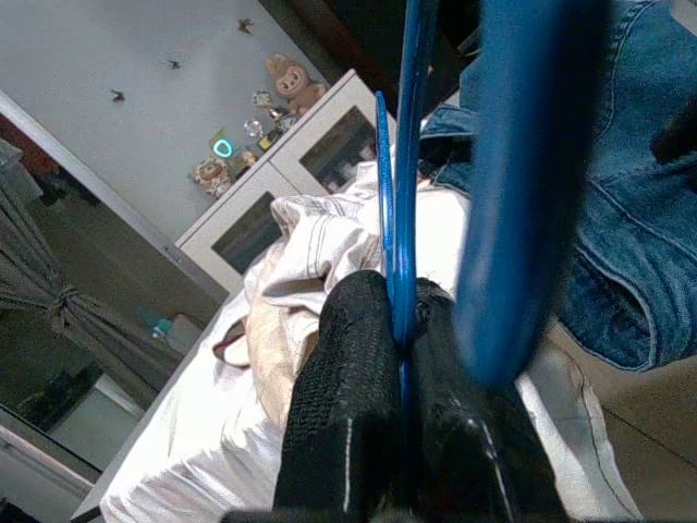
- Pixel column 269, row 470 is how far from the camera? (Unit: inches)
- Looks like 17.5 in.
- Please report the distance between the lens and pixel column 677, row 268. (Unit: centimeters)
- I'd say 23.6 cm.
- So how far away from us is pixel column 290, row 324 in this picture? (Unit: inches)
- It's roughly 14.3 in from the lens.
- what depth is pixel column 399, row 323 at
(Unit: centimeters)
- Estimated at 7.4 cm.
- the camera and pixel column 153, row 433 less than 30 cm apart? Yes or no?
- No.
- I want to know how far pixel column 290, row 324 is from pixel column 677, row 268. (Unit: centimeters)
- Looks like 26.4 cm.
